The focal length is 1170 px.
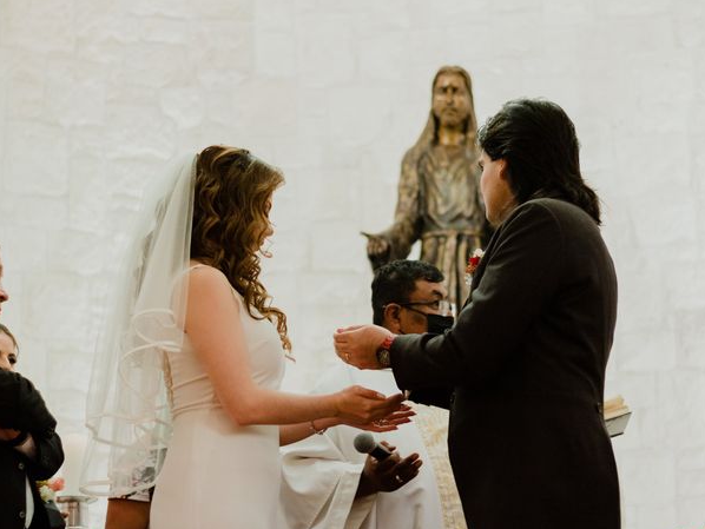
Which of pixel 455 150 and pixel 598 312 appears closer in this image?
pixel 598 312

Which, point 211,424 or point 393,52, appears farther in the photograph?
point 393,52

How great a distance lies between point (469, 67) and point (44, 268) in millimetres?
3491

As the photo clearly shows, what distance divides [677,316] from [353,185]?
2.54 metres

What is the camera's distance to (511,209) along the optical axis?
307 cm

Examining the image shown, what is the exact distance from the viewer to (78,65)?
8.72 metres

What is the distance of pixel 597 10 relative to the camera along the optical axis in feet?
28.9

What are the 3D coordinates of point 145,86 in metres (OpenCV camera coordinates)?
(-1.57, -1.35, 8.81)

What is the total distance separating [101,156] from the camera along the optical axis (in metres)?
8.68

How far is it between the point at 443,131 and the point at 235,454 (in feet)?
15.5

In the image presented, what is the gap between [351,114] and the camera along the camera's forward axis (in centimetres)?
887

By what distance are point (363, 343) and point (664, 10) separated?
6.37 meters

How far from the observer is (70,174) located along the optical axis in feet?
28.3

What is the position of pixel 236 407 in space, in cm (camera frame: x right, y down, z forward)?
(-30, 37, 304)

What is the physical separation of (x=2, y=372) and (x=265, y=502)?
34.1 inches

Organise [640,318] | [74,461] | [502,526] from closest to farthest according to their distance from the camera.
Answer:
[502,526] < [74,461] < [640,318]

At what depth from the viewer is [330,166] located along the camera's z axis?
346 inches

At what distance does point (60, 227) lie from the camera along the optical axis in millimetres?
8546

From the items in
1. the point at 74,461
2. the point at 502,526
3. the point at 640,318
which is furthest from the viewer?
the point at 640,318

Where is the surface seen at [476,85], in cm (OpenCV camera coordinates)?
(94, -135, 880)

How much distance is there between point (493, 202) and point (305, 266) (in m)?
5.64

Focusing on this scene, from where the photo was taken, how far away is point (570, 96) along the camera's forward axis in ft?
28.6

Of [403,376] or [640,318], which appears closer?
[403,376]
